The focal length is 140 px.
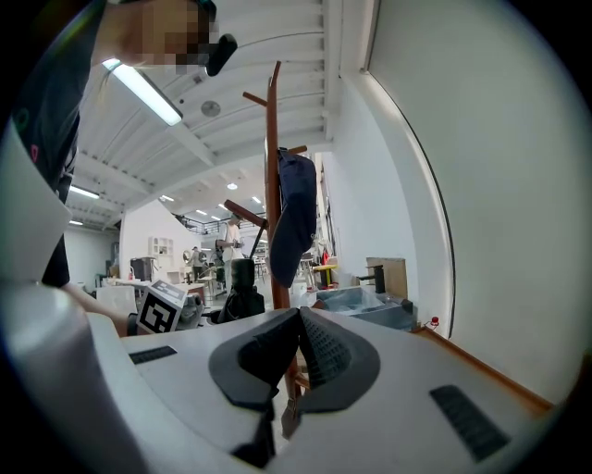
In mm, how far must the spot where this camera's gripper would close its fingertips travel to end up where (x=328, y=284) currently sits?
2932

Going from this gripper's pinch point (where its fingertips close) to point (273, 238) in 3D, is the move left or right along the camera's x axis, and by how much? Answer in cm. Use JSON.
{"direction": "left", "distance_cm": 3.2}

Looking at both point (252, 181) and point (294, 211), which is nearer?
point (294, 211)

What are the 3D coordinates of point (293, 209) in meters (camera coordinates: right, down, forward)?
(-0.007, -0.048, 0.229)

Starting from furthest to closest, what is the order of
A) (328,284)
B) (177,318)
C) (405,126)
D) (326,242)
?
(326,242) → (328,284) → (405,126) → (177,318)

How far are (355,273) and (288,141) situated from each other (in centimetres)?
224.6

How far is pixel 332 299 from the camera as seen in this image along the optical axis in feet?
3.288

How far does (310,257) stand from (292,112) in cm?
234.6

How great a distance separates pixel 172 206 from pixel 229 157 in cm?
315.7

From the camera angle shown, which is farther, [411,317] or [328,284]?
[328,284]

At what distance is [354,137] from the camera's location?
1.083 metres

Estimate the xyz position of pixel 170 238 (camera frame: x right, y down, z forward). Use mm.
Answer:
(-4590, -2, 4017)

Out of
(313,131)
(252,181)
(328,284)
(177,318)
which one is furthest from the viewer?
(252,181)

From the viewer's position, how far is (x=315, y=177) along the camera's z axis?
236 mm

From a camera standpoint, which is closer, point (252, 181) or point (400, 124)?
point (400, 124)

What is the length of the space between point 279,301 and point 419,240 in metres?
0.697

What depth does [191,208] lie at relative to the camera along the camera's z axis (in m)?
3.448

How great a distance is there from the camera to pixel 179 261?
13.416 ft

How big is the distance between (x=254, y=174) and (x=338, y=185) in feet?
6.816

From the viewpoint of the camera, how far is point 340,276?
1923 millimetres

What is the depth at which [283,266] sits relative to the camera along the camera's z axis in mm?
232

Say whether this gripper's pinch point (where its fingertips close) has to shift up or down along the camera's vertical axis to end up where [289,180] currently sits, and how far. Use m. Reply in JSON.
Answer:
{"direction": "up", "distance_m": 0.156}

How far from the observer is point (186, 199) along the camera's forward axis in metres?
3.436

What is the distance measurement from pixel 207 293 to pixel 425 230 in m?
4.205

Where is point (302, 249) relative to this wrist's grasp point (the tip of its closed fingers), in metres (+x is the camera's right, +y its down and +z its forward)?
(0.014, -0.033, 0.143)

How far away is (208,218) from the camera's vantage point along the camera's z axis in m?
3.802

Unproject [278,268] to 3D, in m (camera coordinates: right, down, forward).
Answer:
(-0.032, 0.049, 0.228)
